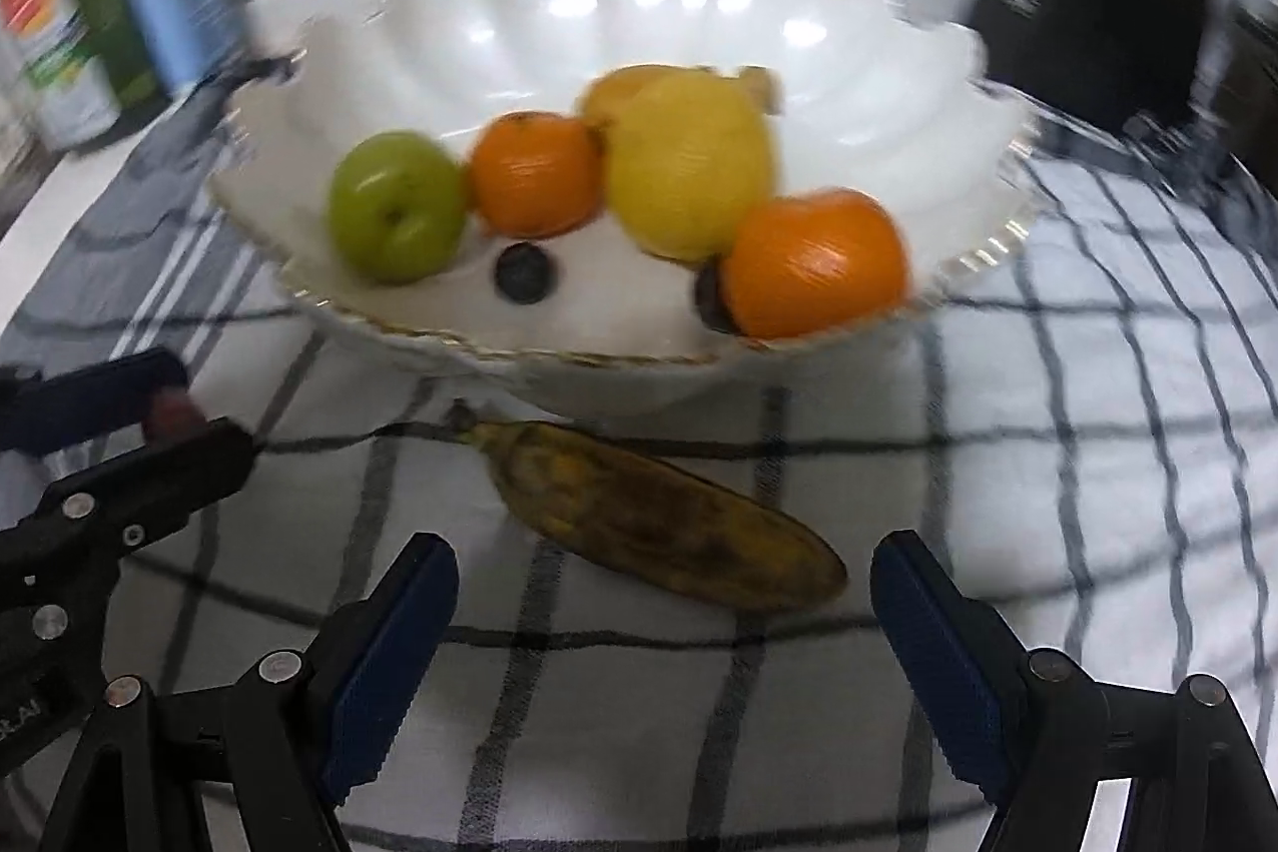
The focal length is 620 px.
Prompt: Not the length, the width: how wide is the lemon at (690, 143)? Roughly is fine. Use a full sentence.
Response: A grasp on the lemon at (690, 143) requires a jaw opening of about 2 inches.

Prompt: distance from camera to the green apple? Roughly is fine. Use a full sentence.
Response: The camera sees the green apple at a depth of 7 inches.

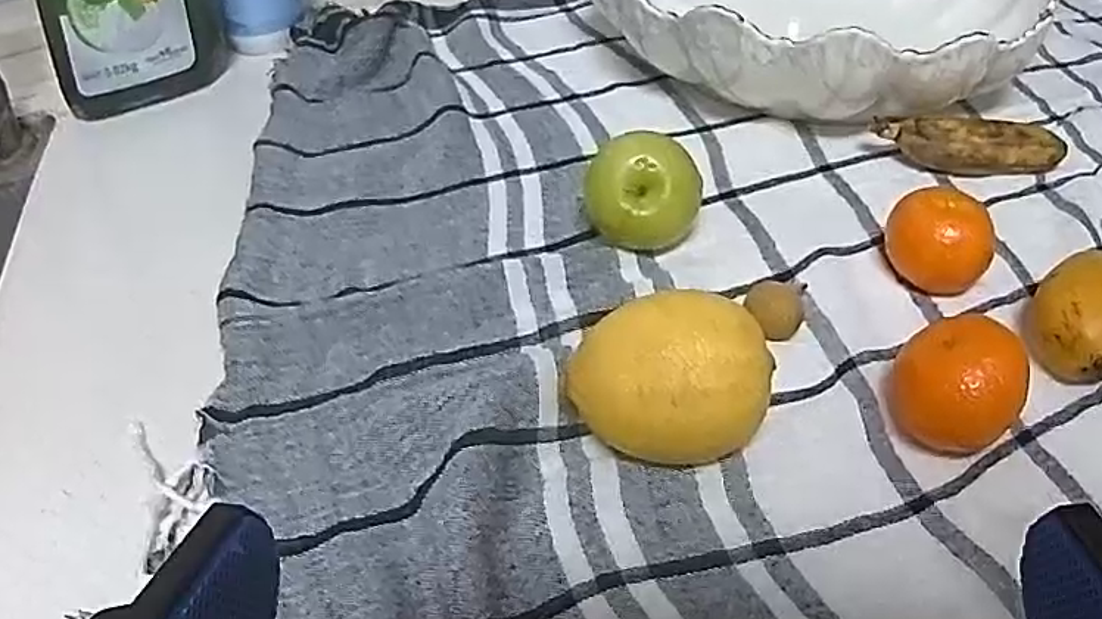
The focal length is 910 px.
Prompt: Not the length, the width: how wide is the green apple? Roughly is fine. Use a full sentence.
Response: A grasp on the green apple requires a jaw opening of about 2 inches.

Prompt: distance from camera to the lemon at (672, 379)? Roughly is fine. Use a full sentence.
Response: The camera sees the lemon at (672, 379) at a depth of 10 inches.

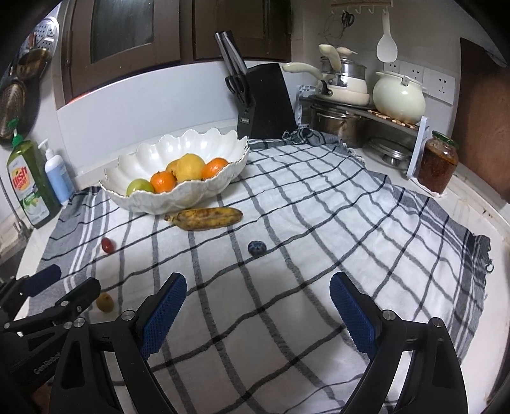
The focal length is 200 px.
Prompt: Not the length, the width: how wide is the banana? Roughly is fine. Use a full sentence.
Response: A grasp on the banana requires a jaw opening of about 1 inch.

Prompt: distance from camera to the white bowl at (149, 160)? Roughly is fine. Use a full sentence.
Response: The camera sees the white bowl at (149, 160) at a depth of 15 inches.

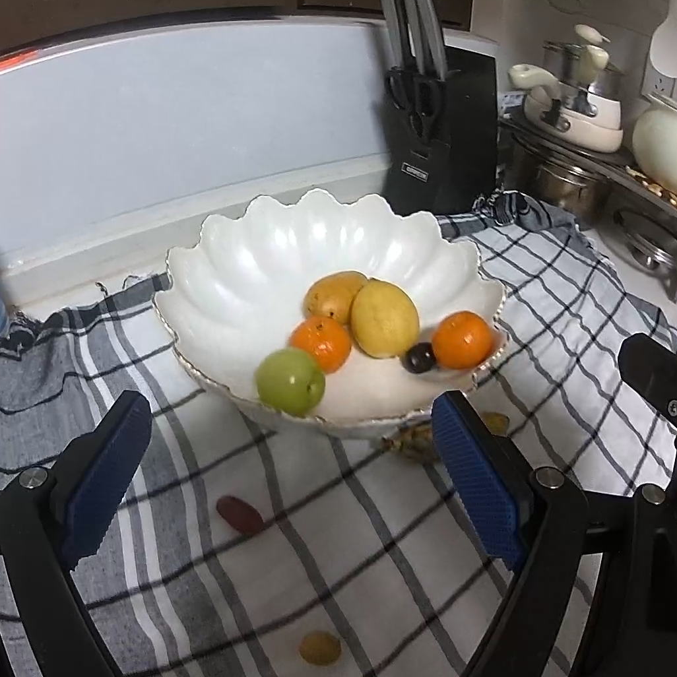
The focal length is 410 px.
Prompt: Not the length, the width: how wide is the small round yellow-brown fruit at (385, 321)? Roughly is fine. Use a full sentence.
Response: A grasp on the small round yellow-brown fruit at (385, 321) requires a jaw opening of about 2 inches.

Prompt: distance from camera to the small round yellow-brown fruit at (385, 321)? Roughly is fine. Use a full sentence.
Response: The camera sees the small round yellow-brown fruit at (385, 321) at a depth of 12 inches.

